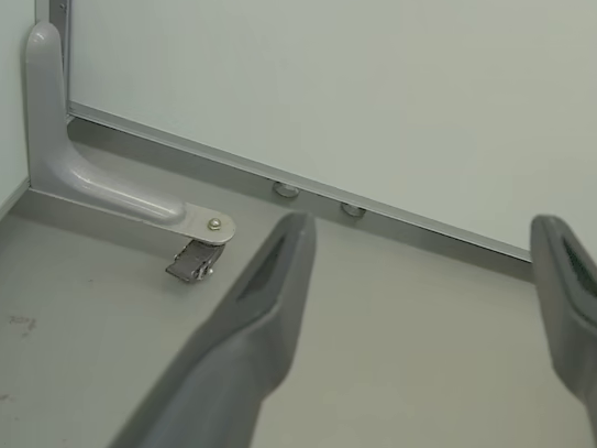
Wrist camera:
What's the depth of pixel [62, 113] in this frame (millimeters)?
roughly 541 mm
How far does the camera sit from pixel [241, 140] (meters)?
roughly 0.676 m
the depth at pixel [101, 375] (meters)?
roughly 0.557 m
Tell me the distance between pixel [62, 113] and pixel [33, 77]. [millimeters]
roughly 53 mm
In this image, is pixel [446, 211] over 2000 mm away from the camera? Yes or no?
no
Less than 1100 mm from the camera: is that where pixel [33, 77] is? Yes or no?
yes
